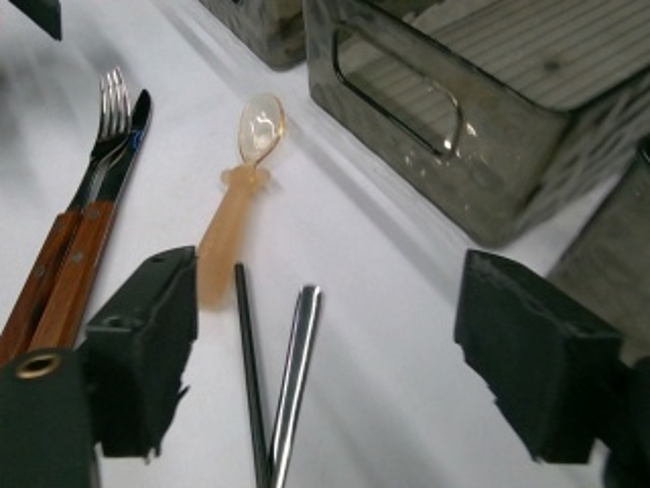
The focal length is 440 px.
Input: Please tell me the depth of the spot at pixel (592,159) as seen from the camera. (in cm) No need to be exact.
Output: The spot at pixel (592,159) lies at roughly 18 cm from the camera.
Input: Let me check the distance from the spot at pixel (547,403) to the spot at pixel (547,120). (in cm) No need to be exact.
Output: Between the spot at pixel (547,403) and the spot at pixel (547,120), the distance is 10 cm.
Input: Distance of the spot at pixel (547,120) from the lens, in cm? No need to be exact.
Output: The depth of the spot at pixel (547,120) is 15 cm.
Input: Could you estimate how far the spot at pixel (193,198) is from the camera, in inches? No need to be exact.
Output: From the lens, the spot at pixel (193,198) is about 9 in away.
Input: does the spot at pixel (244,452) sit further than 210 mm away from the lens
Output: no
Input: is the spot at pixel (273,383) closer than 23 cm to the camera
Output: yes
